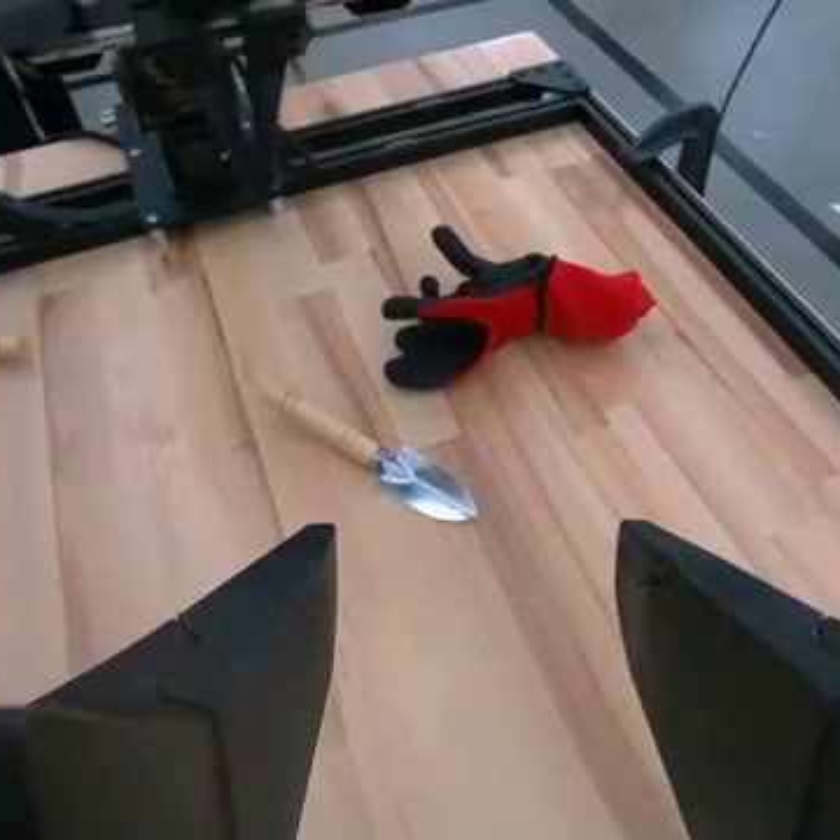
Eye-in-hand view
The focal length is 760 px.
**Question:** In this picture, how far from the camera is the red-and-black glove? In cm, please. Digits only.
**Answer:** 53.0

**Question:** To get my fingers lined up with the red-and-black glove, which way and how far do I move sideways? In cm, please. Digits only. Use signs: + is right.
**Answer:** +7.0

